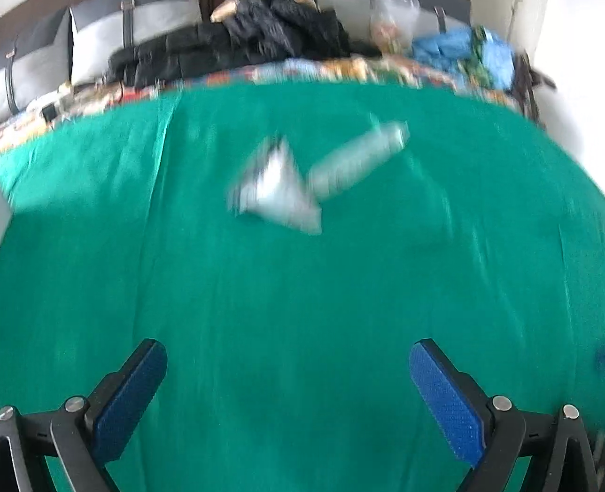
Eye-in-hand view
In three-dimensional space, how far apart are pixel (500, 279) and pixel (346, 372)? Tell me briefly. Between pixel (500, 279) and pixel (346, 372), the distance is 0.14 m.
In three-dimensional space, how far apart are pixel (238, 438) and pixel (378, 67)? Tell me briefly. Between pixel (238, 438) and pixel (378, 67), the distance is 0.93 m.
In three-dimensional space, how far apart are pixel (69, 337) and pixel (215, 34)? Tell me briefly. Between pixel (69, 337) and pixel (215, 34), the distance is 0.90 m.
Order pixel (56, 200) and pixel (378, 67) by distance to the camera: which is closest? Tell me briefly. Looking at pixel (56, 200) and pixel (378, 67), what sits nearer the lens is pixel (56, 200).
